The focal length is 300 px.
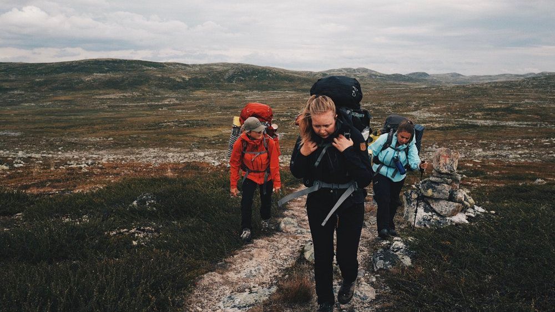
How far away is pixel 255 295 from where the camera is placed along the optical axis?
4.09m

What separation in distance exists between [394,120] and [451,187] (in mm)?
2086

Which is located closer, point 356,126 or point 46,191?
point 356,126

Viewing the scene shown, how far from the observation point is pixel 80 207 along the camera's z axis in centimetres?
738

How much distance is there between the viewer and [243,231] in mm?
5715

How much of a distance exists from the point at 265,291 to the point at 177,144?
2406 centimetres

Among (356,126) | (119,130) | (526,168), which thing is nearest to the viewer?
(356,126)

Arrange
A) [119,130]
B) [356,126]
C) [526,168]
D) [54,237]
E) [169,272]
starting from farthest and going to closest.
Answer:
[119,130], [526,168], [54,237], [169,272], [356,126]

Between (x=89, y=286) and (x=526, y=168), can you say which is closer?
(x=89, y=286)

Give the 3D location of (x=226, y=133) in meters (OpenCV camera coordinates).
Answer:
(-5.40, -2.39, 32.12)

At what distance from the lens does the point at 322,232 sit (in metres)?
3.37

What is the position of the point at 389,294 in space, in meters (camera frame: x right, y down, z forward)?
(1.45, 1.79, 3.89)

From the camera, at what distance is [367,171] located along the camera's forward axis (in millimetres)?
3092

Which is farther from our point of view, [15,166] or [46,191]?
[15,166]

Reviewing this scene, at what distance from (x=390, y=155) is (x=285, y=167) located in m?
10.5

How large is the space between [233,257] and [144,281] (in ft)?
5.26

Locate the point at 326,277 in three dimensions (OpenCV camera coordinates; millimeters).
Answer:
(575, 1425, 3531)

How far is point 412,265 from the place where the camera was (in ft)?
14.4

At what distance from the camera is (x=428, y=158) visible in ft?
62.1

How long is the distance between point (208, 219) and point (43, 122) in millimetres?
46080

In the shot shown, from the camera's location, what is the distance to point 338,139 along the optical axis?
10.1 ft

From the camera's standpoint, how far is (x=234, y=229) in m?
5.96

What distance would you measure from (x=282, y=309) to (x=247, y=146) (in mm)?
2756
